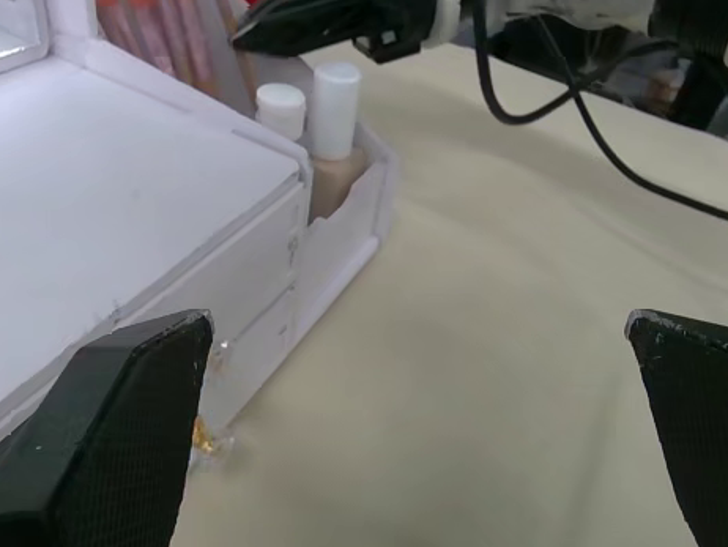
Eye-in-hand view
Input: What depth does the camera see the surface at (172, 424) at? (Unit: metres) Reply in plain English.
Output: From the lens, the surface at (172, 424) is about 0.083m away.
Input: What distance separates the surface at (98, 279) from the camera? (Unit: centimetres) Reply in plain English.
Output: The z-distance from the camera to the surface at (98, 279) is 18.0cm.
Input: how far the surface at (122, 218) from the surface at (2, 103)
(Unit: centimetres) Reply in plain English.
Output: From the surface at (122, 218) to the surface at (2, 103) it is 9.1cm.
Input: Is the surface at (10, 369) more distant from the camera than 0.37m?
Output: No.
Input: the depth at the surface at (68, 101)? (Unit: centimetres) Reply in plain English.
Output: Looking through the camera, the surface at (68, 101) is about 25.0cm away.
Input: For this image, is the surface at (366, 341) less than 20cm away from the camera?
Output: No.
